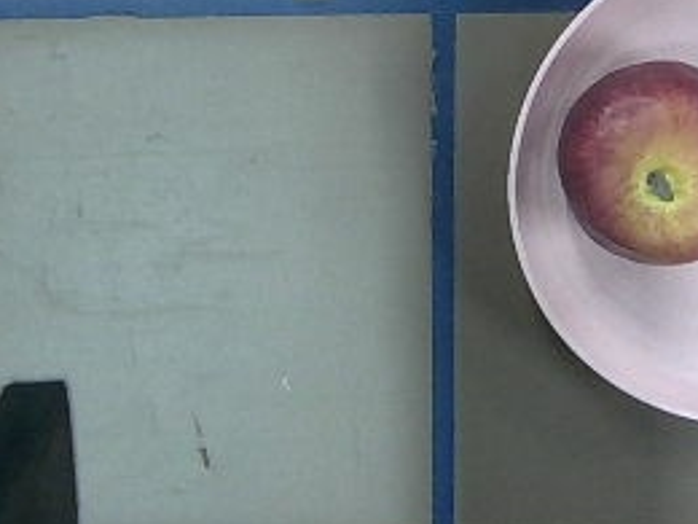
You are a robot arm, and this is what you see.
what depth is the surface at [267, 471] at
Measure in millimetres. Format: JSON
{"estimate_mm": 547}
What depth does the camera see the surface at [578, 200] at? Measure in millimetres. Format: JSON
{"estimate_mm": 457}
Say the depth of the surface at [200, 393]. Measure in millimetres. Format: JSON
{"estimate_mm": 538}
What depth would a depth sensor at the camera report for the surface at [97, 447]? Measure in millimetres. Format: JSON
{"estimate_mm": 544}
distance from the surface at [516, 41] to the surface at [578, 200]? Measure in millimetres. Format: JSON
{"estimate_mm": 79}
The surface at [267, 471] from the surface at [200, 393], distance? Measure in millimetres. Format: JSON
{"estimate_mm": 44}
Give me the range from the camera to the surface at [49, 205]. Measure in millimetres. Format: JSON
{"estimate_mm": 516}
How far away from the viewer does the surface at [516, 41] sit? Measure in millimetres. Format: JSON
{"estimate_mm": 499}
